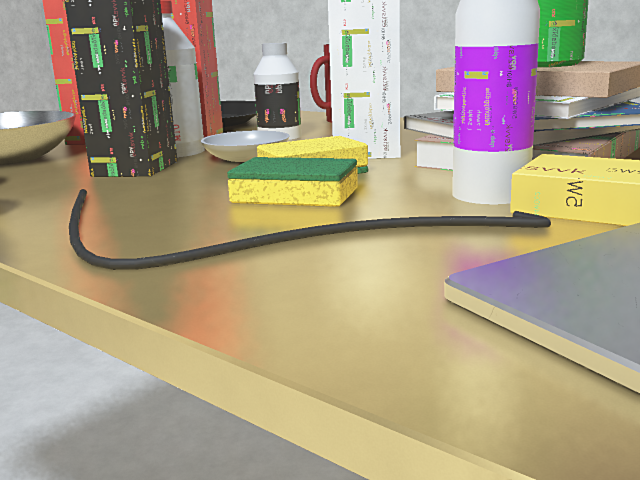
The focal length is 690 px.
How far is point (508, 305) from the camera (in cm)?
31.0
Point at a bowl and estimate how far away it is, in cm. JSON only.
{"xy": [241, 139], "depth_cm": 76.6}
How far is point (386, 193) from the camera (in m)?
0.562
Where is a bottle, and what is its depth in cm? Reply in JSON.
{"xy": [277, 92], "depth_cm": 81.3}
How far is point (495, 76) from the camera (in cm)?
48.9
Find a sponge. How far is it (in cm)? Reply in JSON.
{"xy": [293, 181], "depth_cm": 53.2}
